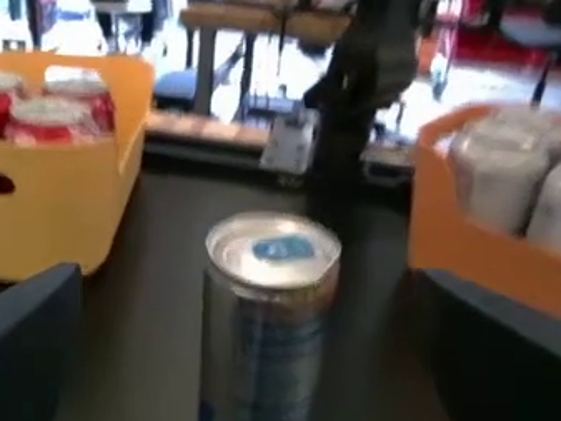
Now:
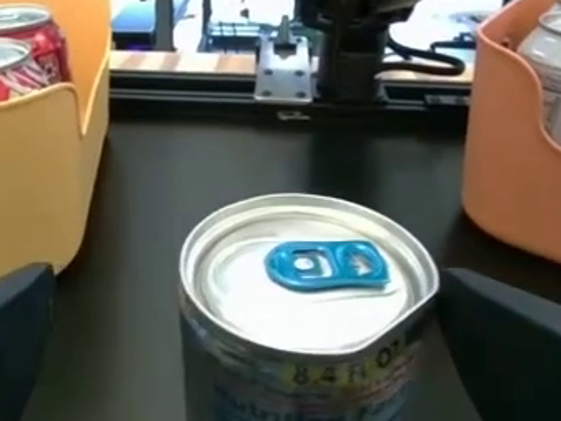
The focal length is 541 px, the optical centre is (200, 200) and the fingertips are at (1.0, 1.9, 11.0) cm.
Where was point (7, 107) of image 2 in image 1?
[71, 149]
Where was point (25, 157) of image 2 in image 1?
[78, 183]
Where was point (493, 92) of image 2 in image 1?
[426, 175]
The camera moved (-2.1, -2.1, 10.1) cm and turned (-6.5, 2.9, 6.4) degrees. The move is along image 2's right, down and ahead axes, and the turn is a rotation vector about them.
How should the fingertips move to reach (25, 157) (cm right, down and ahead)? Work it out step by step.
In image 1: (78, 183)
Lens distortion: small
Corrected for the turn = (78, 183) rotated by (6.5, -2.9, -6.4) degrees = (43, 136)
Parallax in y = 136 − 157 = -21 px
Pixels from centre = 136 − 200 = -64 px
Depth = (focal length × move down − pixels from centre × move ahead) / parallax = (541 × (-2.1) − (-64) × 10.1) / (-21) = (-1136.1 − (-646.4)) / (-21) = -489.7 / (-21) = 23.3 cm
Right of the camera = (x − centre x) × depth / focal length = (25 − 200) × 23.3 / 541 = -7.5 cm
Down from the camera = (y − centre y) × depth / focal length = (157 − 200) × 23.3 / 541 = -1.9 cm
From the fingertips = (right, down, depth) − fingertips = (-7.5, -1.9, 23.3) − (1.0, 1.9, 11.0) = (-8.5, -3.8, 12.3) cm
Between the fingers? no
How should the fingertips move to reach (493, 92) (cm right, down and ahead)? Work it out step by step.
In image 1: (426, 175)
Lens distortion: small
Corrected for the turn = (426, 175) rotated by (6.5, -2.9, -6.4) degrees = (390, 91)
Parallax in x = 390 − 493 = -103 px
Pixels from centre = 390 − 200 = 190 px
Depth = (focal length × move right − pixels from centre × move ahead) / parallax = (541 × (-2.1) − 190 × 10.1) / (-103) = (-1136.1 − 1919) / (-103) = -3055.1 / (-103) = 29.7 cm
Right of the camera ≈ 16.3 cm
Down from the camera ≈ -6.0 cm
From the fingertips = (right, down, depth) − fingertips = (16.3, -6.0, 29.7) − (1.0, 1.9, 11.0) = (15.3, -7.9, 18.7) cm
Between the fingers? no
